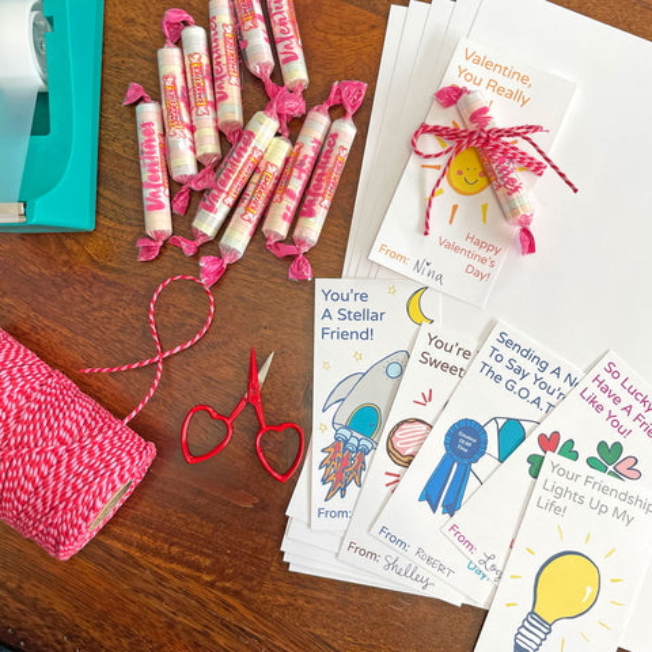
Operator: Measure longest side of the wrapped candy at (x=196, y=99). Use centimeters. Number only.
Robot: 7
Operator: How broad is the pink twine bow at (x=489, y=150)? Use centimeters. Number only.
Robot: 5
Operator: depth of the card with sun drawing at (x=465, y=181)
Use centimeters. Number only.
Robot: 29
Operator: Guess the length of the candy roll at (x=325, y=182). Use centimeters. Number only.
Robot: 7
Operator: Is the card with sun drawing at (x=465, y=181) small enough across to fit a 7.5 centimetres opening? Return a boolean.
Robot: true
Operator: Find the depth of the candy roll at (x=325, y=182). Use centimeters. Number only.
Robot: 29
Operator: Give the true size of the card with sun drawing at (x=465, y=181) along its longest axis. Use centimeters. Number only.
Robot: 8
